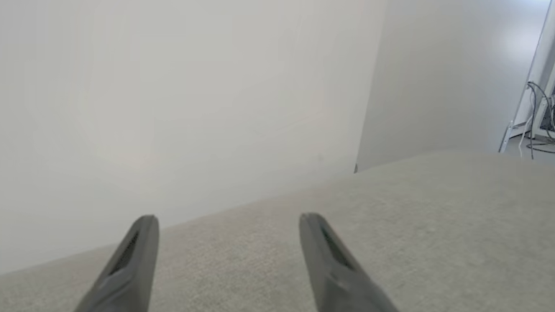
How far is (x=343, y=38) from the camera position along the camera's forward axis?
56.1cm

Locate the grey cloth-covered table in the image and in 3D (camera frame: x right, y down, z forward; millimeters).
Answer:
[420, 269], at (82, 66, 217)

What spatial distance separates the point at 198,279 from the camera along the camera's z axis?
196 mm

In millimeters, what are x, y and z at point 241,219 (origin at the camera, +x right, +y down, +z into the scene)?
(-28, 48, 268)

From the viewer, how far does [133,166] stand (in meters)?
0.38

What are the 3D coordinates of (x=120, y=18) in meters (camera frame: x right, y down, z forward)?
(-0.147, -0.130, 0.321)

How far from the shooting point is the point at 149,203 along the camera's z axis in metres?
0.40

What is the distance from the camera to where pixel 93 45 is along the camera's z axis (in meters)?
0.31

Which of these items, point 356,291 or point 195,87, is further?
point 195,87

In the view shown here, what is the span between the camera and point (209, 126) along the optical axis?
0.43 metres

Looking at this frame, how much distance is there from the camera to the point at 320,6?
509mm

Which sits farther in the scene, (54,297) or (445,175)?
(445,175)

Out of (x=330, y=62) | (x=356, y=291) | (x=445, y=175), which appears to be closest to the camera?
(x=356, y=291)

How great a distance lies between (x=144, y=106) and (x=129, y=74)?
0.123 feet

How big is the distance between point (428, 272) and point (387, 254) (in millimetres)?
25

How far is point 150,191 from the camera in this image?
0.40 m

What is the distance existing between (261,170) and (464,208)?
10.83 inches

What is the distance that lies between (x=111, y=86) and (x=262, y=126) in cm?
21.7
